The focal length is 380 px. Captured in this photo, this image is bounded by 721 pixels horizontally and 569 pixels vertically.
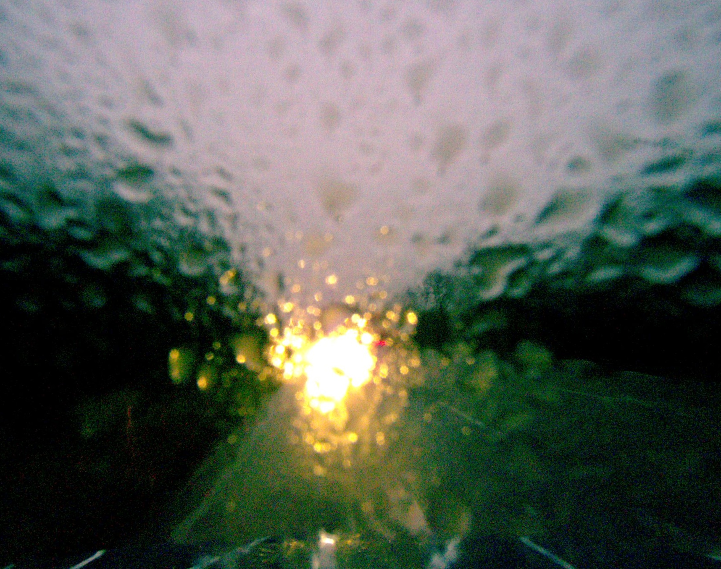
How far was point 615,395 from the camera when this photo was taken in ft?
31.9

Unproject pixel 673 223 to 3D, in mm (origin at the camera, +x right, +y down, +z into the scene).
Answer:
(18530, -3449, 25311)

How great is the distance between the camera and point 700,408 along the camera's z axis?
796cm

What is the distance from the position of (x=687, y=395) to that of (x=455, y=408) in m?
5.76

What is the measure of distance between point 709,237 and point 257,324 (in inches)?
1360

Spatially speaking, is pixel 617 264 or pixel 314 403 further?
pixel 617 264

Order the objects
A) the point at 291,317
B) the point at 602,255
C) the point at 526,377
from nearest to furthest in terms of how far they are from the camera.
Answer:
1. the point at 291,317
2. the point at 526,377
3. the point at 602,255

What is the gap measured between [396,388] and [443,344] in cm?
3410

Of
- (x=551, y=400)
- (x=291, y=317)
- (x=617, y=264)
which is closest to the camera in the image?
(x=291, y=317)

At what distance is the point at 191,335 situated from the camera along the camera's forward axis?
18.6m

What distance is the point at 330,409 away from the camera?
8.76 m

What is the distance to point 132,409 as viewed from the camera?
10.1m

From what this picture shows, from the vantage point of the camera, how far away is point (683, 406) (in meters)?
8.11

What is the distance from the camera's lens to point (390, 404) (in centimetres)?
922

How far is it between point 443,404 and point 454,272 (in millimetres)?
70233

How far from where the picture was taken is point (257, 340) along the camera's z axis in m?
33.6

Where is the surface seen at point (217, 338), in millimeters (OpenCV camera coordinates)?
(-8611, 3214, 22138)

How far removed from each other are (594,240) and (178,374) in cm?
2871

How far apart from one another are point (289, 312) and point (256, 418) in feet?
18.6

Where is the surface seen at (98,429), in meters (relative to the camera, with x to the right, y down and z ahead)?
(-6.64, 3.62, 8.72)

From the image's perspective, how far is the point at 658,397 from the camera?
942cm

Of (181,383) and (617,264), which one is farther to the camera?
(617,264)

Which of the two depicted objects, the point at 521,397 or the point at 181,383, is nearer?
the point at 521,397
